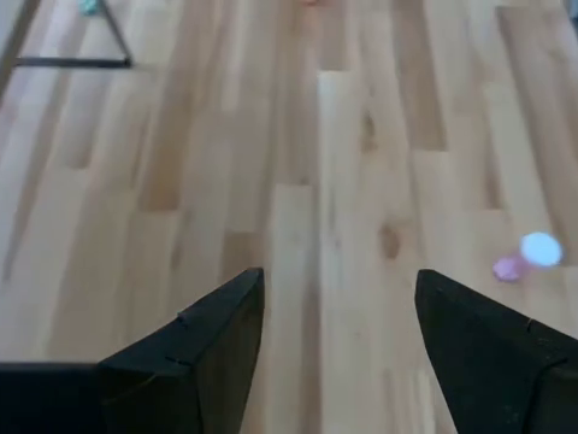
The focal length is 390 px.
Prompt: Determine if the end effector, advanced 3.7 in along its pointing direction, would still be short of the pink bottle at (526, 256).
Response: Yes.

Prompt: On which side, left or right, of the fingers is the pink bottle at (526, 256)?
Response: right

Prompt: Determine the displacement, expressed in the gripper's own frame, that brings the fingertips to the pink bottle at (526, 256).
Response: 6.1 in right / 2.9 in down / 6.9 in forward.

